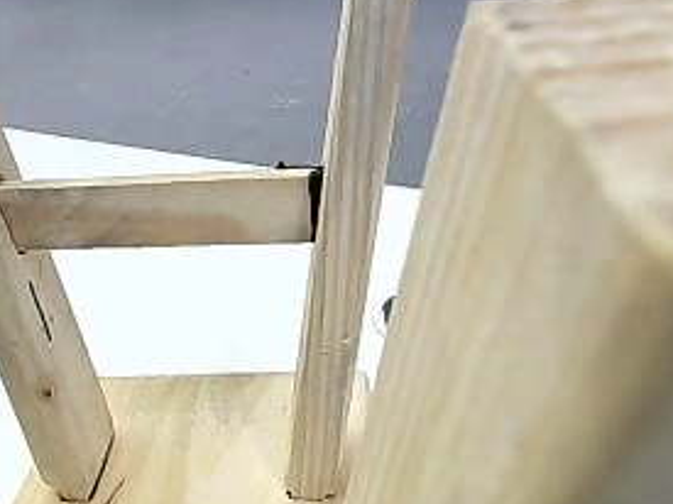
Estimate how far from the lens the point at column 441, row 267 is. Roughly is fine.
Answer: ~3 inches
does the point at column 468, row 106 sit closer to the lens than the point at column 126, row 488 does
(yes/no)
Answer: yes
what depth is the point at column 351, row 314 at
Roughly is fine.
Answer: ~10 inches
What distance is the point at column 84, row 434 from the camera at? Roughly is fine.
Answer: ~12 inches
How much further away from here is the point at column 463, row 77 than the point at column 600, row 395? Roughly is fine.
Answer: ~1 inch
How far from the point at column 84, row 434 is the point at column 351, row 314? Roughly is fine.
Answer: ~5 inches
